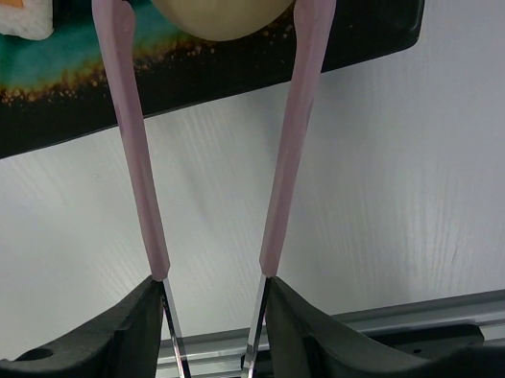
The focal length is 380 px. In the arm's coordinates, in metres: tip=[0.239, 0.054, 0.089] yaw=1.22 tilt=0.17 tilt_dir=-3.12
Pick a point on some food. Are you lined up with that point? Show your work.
Food: pixel (23, 18)
Where the gripper would land: (223, 172)
Error right in the picture ≈ -0.070 m
Error up in the picture ≈ 0.085 m
Picture right, in the arm's axes = (cos(yaw), sin(yaw)) = (cos(1.22), sin(1.22)) = (0.344, 0.939)
Picture up, in the arm's axes = (-sin(yaw), cos(yaw)) = (-0.939, 0.344)
Move = error right × picture right + error up × picture up = -0.070 × (0.344, 0.939) + 0.085 × (-0.939, 0.344) = (-0.104, -0.036) m
Goal = tip + move = (0.239, 0.054) + (-0.104, -0.036) = (0.135, 0.018) m
Distance to move = √((-0.104)² + (-0.036)²) = 0.110 m
Lined up (within 0.02 m)? 0.110 ≥ 0.02, so no
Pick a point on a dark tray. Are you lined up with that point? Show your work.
Dark tray: pixel (10, 96)
Where the gripper would land: (223, 172)
Error right in the picture ≈ -0.095 m
Error up in the picture ≈ 0.051 m
Picture right, in the arm's axes = (cos(yaw), sin(yaw)) = (cos(1.22), sin(1.22)) = (0.344, 0.939)
Picture up, in the arm's axes = (-sin(yaw), cos(yaw)) = (-0.939, 0.344)
Move = error right × picture right + error up × picture up = -0.095 × (0.344, 0.939) + 0.051 × (-0.939, 0.344) = (-0.081, -0.072) m
Goal = tip + move = (0.239, 0.054) + (-0.081, -0.072) = (0.158, -0.018) m
Distance to move = √((-0.081)² + (-0.072)²) = 0.108 m
Lined up (within 0.02 m)? 0.108 ≥ 0.02, so no
